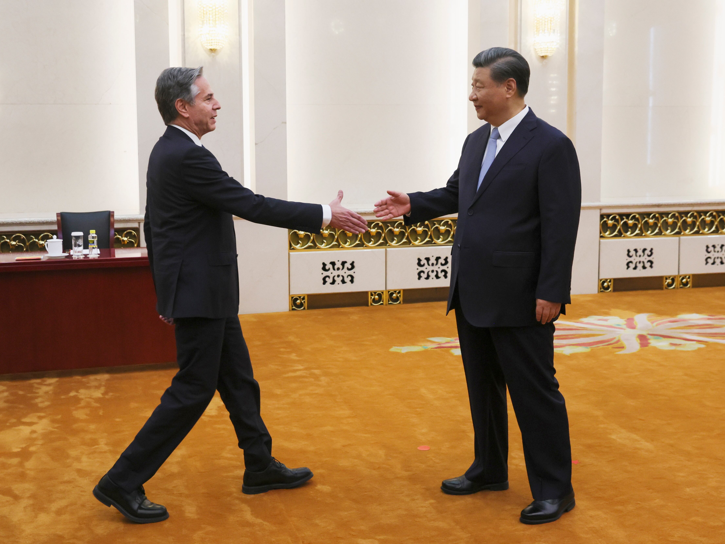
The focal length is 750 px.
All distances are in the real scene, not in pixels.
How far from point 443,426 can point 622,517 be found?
1147 mm

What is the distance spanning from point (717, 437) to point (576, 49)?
479 cm

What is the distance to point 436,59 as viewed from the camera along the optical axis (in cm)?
744

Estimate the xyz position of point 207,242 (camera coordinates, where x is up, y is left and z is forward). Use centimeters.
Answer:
(10, 55, 267)

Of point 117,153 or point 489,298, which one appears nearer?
point 489,298

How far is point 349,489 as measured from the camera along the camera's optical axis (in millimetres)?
2907

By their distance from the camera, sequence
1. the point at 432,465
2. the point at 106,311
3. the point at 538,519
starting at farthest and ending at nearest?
1. the point at 106,311
2. the point at 432,465
3. the point at 538,519

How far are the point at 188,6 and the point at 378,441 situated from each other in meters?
4.43

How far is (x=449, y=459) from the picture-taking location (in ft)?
10.6

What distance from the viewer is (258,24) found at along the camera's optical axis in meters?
6.51

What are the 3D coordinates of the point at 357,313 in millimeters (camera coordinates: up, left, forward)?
(-366, 45, 6610)

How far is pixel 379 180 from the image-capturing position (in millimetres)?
7436

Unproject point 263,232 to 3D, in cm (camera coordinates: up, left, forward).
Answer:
(34, 87, 666)

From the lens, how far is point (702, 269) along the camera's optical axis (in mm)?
7729

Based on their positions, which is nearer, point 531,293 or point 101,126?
point 531,293

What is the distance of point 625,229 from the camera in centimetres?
757

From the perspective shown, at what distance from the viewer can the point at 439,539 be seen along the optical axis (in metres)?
2.48

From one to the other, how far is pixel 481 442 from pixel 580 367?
2.04m

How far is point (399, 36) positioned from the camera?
7.30 meters

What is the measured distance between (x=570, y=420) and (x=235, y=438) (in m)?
1.61

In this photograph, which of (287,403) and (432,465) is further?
(287,403)

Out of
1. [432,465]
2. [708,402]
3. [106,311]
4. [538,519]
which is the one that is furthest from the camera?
[106,311]

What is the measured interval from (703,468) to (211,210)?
86.9 inches
